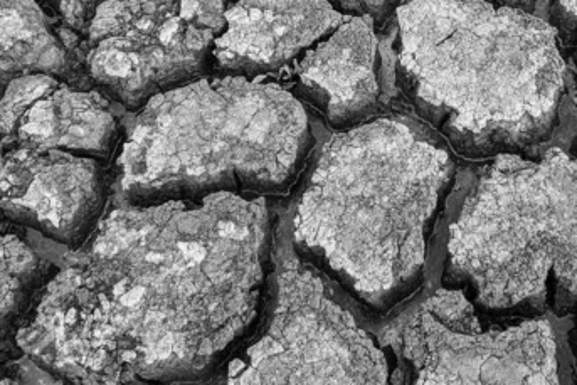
Range to the dried soil chunk at (152,295) (centimeters)?
Answer:
107.3 centimeters.
